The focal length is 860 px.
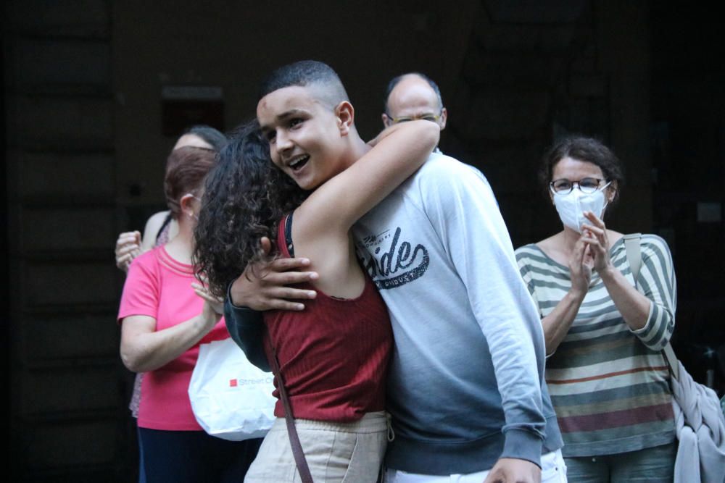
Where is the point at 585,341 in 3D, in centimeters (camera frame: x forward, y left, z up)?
(298, -77, -35)

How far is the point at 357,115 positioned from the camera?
6043 mm

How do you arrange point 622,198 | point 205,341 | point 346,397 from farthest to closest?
point 622,198
point 205,341
point 346,397

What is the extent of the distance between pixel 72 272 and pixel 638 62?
159 inches

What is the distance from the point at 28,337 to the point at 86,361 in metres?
0.39

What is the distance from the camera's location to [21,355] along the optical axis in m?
5.46

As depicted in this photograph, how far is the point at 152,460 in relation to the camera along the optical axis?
2820mm

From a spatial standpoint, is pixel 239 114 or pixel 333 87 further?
pixel 239 114

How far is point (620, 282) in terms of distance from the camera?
2881 mm

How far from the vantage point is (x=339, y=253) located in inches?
73.6

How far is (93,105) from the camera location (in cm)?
554

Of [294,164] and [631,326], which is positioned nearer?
[294,164]

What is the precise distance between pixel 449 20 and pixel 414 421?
4673 mm

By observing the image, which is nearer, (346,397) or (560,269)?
(346,397)

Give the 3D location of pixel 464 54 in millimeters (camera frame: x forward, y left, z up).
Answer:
(6000, -710, 1304)

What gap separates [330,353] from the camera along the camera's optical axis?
1.83m

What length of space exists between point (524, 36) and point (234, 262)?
4.37m

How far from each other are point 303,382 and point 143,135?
4.21 m

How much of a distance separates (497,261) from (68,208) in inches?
172

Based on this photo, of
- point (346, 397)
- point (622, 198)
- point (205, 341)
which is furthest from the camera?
point (622, 198)

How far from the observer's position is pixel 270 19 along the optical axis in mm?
5984

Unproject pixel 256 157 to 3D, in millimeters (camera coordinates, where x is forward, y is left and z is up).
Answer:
(2023, 250, 198)

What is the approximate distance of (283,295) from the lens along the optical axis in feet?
6.06
